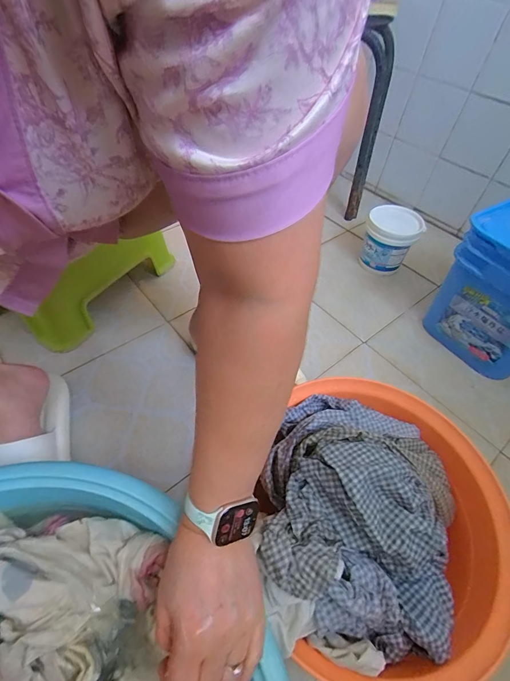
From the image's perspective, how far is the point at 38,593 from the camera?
307 mm

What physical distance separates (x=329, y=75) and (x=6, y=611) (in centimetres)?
46.7

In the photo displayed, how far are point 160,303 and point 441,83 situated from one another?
913 mm

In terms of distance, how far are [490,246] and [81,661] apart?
745 millimetres

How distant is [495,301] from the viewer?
574 mm

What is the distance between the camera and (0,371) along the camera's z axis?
468mm

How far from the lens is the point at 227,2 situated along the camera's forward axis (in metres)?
0.115

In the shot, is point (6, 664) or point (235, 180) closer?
point (235, 180)

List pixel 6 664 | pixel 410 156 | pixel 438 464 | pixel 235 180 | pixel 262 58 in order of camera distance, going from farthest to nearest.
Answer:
pixel 410 156 → pixel 438 464 → pixel 6 664 → pixel 235 180 → pixel 262 58

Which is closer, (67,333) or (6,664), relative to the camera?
(6,664)

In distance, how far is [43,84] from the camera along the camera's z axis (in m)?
0.155

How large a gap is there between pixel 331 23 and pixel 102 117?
12.1 centimetres

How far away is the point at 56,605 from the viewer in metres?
0.312

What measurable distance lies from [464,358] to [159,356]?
2.067 feet

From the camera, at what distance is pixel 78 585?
32.2 centimetres

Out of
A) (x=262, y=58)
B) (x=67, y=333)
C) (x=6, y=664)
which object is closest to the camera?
(x=262, y=58)

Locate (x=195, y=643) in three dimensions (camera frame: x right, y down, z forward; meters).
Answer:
(-0.045, 0.229, 0.250)

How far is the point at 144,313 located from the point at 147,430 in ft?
0.895

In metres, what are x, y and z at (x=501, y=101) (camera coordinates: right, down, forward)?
(0.544, -0.527, 0.729)

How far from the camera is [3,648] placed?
29.0 cm

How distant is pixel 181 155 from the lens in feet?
0.525

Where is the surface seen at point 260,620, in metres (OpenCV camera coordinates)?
(0.005, 0.238, 0.281)
